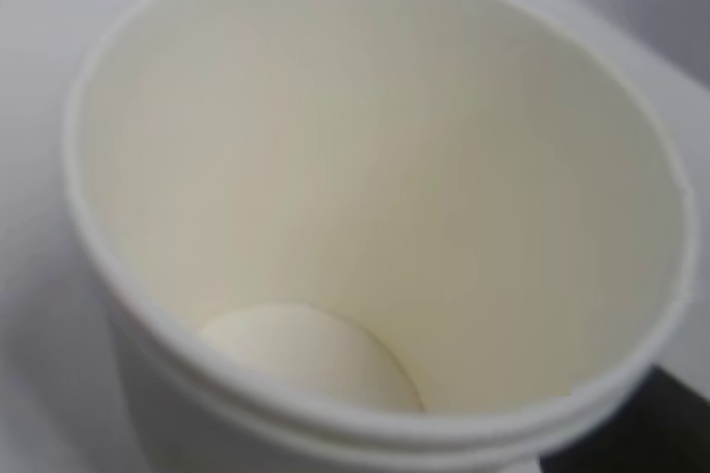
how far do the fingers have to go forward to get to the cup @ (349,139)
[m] 0.027 m
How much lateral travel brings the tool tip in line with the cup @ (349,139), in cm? 1.3 cm right
